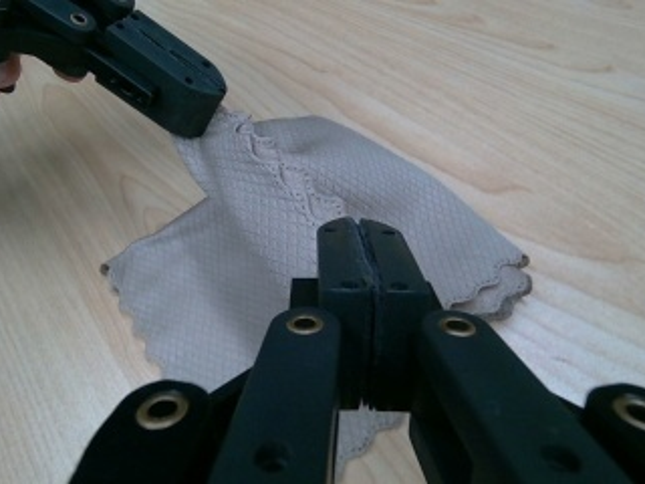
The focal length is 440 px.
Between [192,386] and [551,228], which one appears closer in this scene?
[192,386]

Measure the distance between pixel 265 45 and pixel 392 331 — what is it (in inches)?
10.24

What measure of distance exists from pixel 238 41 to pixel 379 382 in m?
0.28

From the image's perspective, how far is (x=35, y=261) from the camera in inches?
8.24

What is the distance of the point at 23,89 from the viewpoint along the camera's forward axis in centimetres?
29.9

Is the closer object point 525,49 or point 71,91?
point 525,49

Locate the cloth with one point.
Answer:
(297, 232)

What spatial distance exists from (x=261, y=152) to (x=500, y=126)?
12.8cm

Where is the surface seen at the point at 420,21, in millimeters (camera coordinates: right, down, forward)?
(62, -140, 277)

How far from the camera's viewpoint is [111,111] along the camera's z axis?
0.883 ft

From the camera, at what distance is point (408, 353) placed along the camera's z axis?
7.8 centimetres

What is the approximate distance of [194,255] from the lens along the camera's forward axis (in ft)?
0.64

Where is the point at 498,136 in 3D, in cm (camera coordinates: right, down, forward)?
(8.5, -5.1, 21.2)

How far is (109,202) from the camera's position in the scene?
224 mm

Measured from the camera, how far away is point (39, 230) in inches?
8.69

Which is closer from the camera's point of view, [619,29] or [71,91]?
[619,29]

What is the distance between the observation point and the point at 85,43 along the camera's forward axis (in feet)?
0.45

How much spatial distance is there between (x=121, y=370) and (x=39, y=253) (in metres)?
0.09
